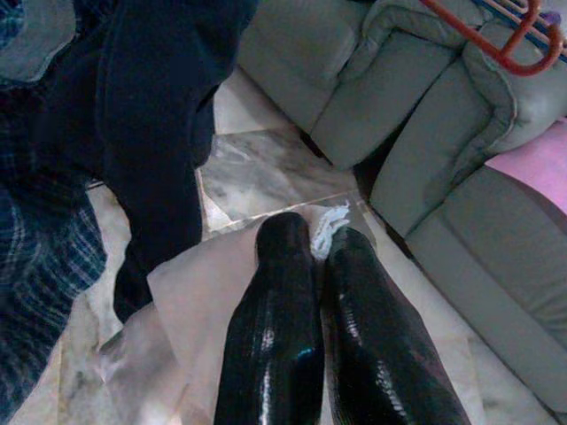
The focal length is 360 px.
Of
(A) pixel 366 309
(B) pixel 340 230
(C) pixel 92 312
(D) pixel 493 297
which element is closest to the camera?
(A) pixel 366 309

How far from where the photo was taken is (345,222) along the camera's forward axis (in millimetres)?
88

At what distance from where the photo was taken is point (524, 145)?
73.7 centimetres

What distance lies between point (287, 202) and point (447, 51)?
0.524 m

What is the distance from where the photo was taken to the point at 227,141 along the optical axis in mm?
1058

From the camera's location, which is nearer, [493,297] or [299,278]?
[299,278]

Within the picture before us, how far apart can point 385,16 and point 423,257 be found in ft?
1.957

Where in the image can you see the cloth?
[205,292]

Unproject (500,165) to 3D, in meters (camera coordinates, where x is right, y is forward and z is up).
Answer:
(0.413, 0.695, 0.090)

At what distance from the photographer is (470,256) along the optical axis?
2.768 ft

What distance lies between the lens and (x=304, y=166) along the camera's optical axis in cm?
111.3

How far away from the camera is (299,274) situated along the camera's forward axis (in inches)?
2.69

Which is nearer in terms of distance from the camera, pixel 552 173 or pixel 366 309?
pixel 366 309

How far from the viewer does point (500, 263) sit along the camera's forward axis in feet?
2.612

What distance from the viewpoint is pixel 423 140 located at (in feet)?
2.806

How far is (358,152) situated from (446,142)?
0.249 meters

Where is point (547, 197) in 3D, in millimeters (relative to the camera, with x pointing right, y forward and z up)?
(477, 655, 25)

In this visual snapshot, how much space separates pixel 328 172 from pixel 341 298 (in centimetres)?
108.5
